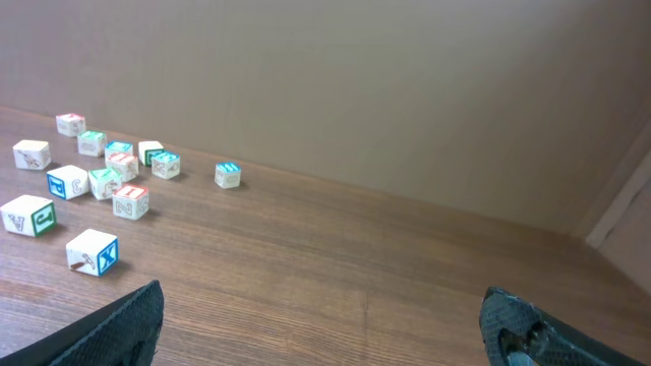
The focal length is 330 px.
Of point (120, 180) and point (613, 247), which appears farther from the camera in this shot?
point (613, 247)

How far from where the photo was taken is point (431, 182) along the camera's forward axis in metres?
0.643

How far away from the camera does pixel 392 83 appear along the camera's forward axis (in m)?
0.571

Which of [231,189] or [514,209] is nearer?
[231,189]

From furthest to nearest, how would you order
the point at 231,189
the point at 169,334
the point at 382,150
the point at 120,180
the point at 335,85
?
the point at 382,150 > the point at 335,85 > the point at 231,189 > the point at 120,180 > the point at 169,334

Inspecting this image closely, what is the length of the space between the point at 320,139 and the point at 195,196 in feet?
0.821

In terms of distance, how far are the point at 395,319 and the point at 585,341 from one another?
31.0cm

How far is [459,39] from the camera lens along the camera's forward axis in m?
0.537

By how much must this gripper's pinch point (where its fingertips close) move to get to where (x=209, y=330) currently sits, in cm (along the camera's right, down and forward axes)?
(-9.9, 9.6, 19.2)

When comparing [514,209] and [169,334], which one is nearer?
[169,334]

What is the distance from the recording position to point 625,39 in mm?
526

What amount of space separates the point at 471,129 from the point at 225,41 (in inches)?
18.12

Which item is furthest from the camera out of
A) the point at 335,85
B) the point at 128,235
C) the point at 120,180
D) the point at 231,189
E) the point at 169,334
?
the point at 335,85

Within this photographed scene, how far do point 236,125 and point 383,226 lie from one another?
326 mm

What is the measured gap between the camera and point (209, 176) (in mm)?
546

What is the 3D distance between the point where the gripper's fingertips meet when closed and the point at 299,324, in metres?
0.245

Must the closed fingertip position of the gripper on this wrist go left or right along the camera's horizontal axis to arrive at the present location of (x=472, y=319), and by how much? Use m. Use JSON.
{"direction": "right", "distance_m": 0.173}

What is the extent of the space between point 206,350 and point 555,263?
1.827 ft

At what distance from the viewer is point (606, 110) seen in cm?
57.2

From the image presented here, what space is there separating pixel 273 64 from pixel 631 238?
2.366 ft

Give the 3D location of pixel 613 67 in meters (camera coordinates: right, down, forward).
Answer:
(0.485, -0.190, 0.544)

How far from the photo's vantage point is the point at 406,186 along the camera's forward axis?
0.649 metres

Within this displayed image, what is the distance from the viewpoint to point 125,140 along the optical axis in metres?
0.606

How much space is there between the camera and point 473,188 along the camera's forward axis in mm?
643

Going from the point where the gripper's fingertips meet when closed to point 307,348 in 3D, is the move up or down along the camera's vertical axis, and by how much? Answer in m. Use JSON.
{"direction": "down", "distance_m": 0.114}

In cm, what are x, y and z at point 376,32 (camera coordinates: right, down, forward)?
(8.9, -24.6, 53.9)

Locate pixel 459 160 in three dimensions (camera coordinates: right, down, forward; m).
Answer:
(0.258, -0.041, 0.621)
